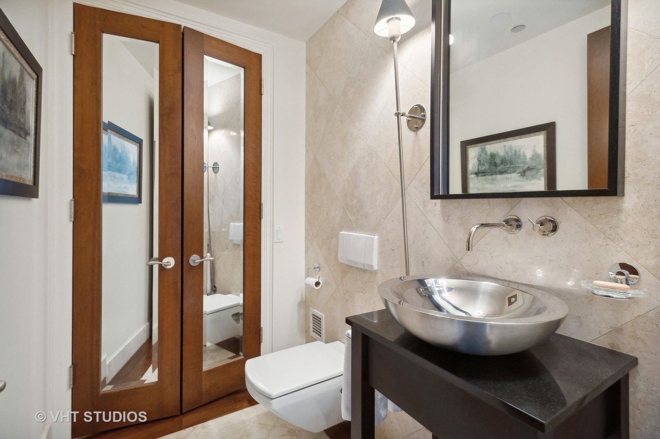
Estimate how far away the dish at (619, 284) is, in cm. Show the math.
Edge pixels: (581, 286), (639, 277)
Actual size ≈ 14.2 cm
Apparent size = √((639 − 581)² + (286 − 277)²) = 59 px
Focal length ≈ 310 px
Distance = focal length × actual size / apparent size = 310 × 14.2 / 59 = 74.6 cm
